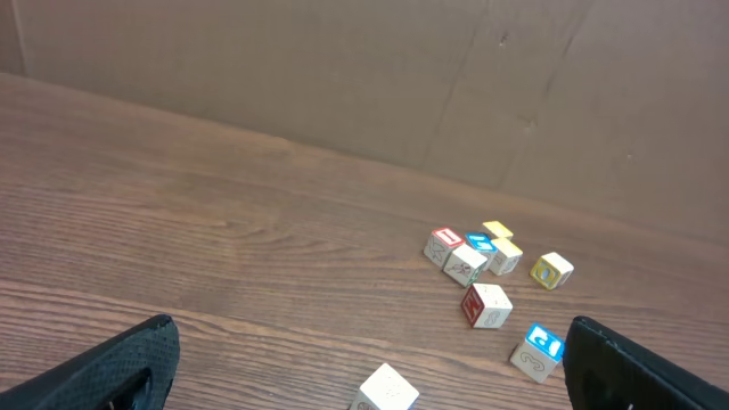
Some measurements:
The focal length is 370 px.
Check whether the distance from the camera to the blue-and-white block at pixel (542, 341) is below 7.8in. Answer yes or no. No
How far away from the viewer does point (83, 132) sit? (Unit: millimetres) Around 453mm
